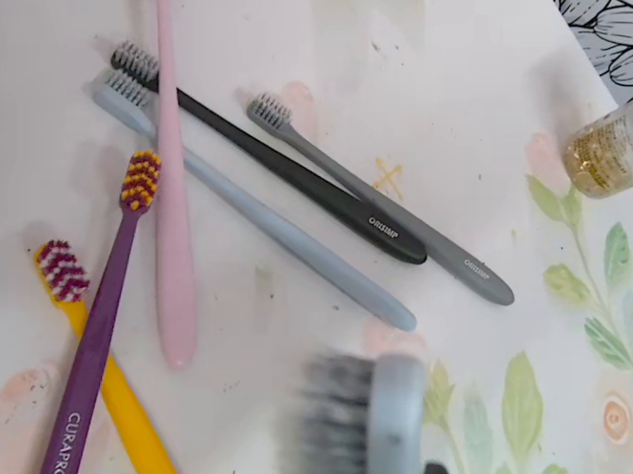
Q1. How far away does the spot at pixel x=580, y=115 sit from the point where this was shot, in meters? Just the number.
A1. 0.454

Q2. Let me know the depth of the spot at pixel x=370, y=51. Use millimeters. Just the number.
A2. 370

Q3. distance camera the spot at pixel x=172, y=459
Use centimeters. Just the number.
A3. 26.3

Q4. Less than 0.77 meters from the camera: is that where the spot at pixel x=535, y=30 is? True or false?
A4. True.

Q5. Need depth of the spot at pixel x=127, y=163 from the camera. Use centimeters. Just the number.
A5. 28.5

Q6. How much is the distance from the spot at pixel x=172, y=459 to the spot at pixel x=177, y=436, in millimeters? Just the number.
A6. 8

